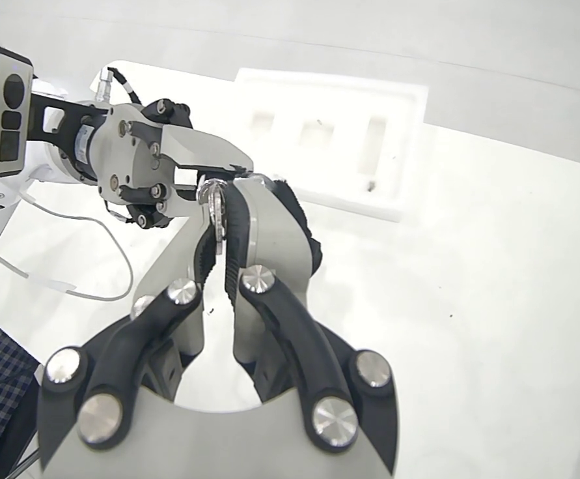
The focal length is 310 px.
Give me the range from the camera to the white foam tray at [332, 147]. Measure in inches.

It's roughly 18.8in from the lens.

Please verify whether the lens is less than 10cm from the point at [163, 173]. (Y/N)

N.

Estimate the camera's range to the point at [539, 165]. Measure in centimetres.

The point at [539, 165] sits about 47.7cm away.

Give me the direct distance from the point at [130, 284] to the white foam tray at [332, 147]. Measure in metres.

Close to 0.392m.

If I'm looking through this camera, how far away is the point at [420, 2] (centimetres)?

Maybe 127.4cm.

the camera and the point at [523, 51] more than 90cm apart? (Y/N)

Y.

